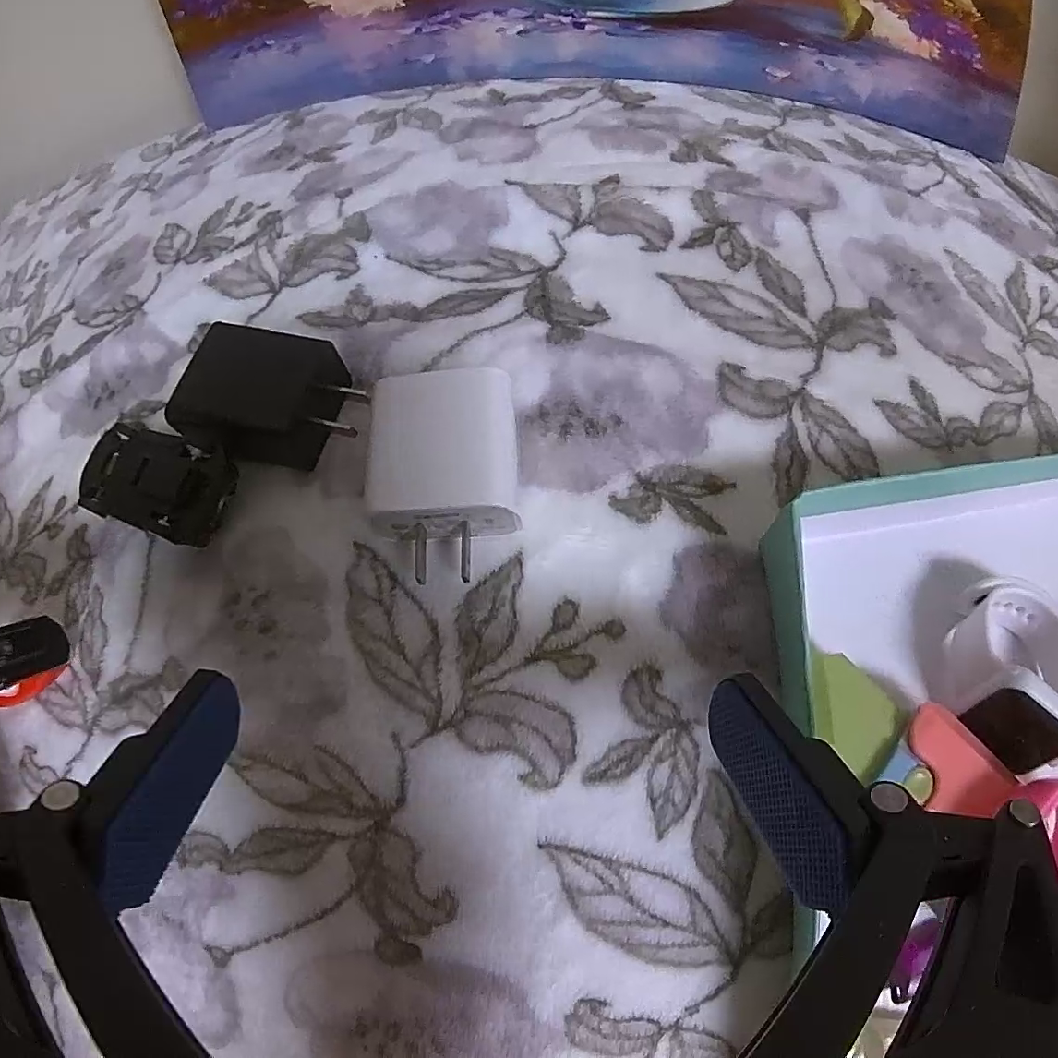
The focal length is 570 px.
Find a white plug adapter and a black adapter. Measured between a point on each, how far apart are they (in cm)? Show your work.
White plug adapter: pixel (441, 453), depth ≈ 14.7 cm
Black adapter: pixel (266, 393), depth ≈ 16.7 cm
Difference in the image plane ≈ 6.0 cm
Depth difference = 16.7 − 14.7 = 2.0 cm
Straight-line distance = √(difference in the image plane² + depth difference²) = √(6.0² + 2.0²) = 6.3 cm
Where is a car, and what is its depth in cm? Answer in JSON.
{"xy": [159, 486], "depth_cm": 16.2}
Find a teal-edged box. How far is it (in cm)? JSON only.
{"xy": [796, 596], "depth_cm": 11.2}
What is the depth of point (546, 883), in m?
0.12
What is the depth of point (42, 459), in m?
0.22
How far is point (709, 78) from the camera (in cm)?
24.7
